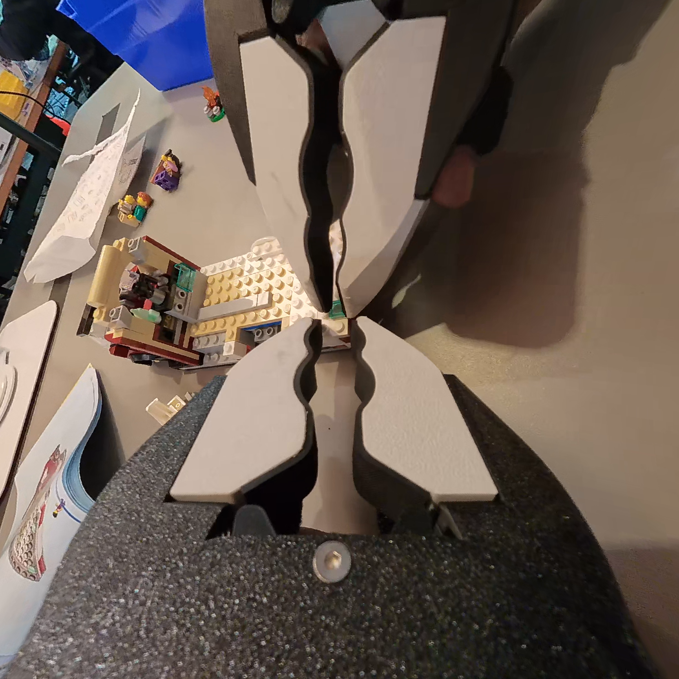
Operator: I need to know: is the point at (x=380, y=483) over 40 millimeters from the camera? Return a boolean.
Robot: True
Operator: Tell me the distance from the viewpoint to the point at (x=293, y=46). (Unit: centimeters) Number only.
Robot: 9.9
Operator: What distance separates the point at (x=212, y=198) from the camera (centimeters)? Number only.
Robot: 27.3
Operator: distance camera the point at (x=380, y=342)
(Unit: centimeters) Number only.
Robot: 11.0
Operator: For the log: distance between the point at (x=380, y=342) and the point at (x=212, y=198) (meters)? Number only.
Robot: 0.238
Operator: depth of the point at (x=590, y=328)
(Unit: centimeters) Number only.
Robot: 11.7
